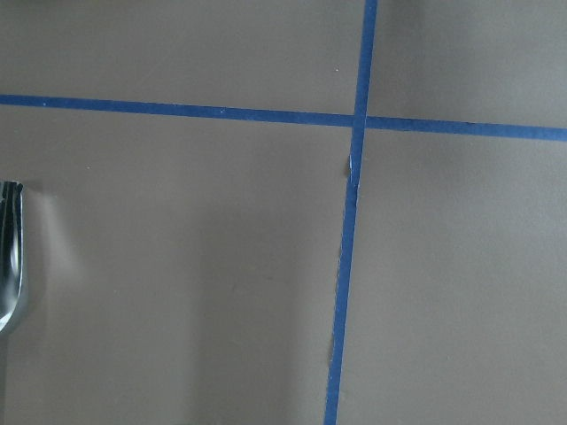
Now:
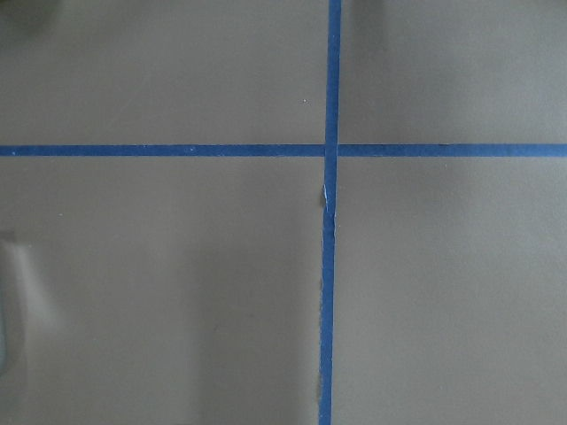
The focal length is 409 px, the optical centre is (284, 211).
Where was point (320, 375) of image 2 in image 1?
[332, 339]
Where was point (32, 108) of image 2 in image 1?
[65, 60]
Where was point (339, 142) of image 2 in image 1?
[368, 114]
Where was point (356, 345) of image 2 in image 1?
[369, 312]
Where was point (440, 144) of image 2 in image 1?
[467, 123]
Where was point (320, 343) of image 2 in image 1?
[334, 308]
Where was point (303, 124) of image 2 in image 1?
[333, 94]
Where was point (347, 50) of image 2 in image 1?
[383, 23]
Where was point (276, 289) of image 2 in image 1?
[296, 253]
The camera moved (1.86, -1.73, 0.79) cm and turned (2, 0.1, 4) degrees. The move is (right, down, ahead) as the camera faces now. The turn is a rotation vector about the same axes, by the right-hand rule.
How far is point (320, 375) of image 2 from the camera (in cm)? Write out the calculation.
In image 1: (332, 339)
Lens distortion: small
With the camera's turn undone = (332, 339) rotated by (-2, -0.1, -4) degrees = (341, 351)
Disparity in y = 351 - 375 = -24 px
Pixels from centre = 351 - 211 = 140 px
Depth = (focal length × move down - pixels from centre × move ahead) / disparity = (409 × (-1.73) - 140 × 0.79) / (-24) = (-707.57 - 110.6) / (-24) = -818.17 / (-24) = 34.1 cm
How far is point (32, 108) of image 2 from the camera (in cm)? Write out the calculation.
In image 1: (65, 60)
Lens distortion: small
With the camera's turn undone = (65, 60) rotated by (-2, -0.1, -4) degrees = (57, 91)
Disparity in x = 57 - 32 = 25 px
Pixels from centre = 57 - 284 = -227 px
Depth = (focal length × move right - pixels from centre × move ahead) / disparity = (409 × 1.86 - (-227) × 0.79) / 25 = (760.74 - (-179.33)) / 25 = 940.07 / 25 = 37.6 cm
